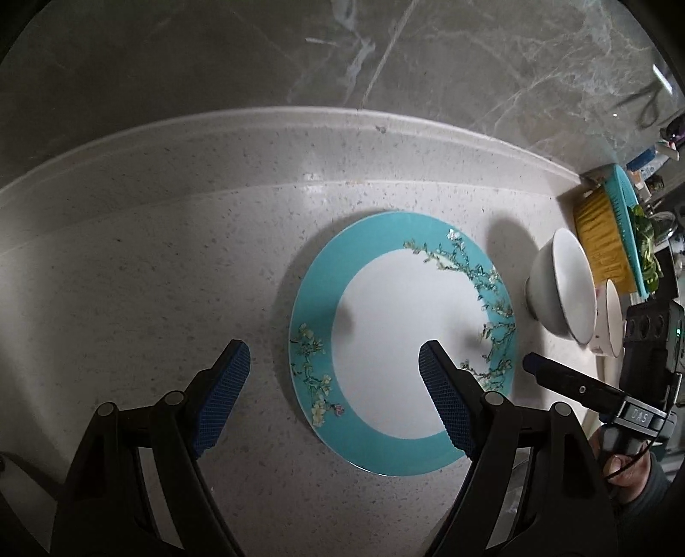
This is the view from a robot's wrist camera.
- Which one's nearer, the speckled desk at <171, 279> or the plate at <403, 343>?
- The speckled desk
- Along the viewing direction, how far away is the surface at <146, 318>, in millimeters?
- Approximately 129 millimeters
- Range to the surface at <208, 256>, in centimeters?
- Approximately 15.1 centimeters
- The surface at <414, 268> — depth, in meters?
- Approximately 0.196 meters
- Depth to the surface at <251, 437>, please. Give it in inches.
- Approximately 5.0 inches
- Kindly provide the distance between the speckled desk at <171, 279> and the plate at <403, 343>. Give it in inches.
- Approximately 6.2 inches
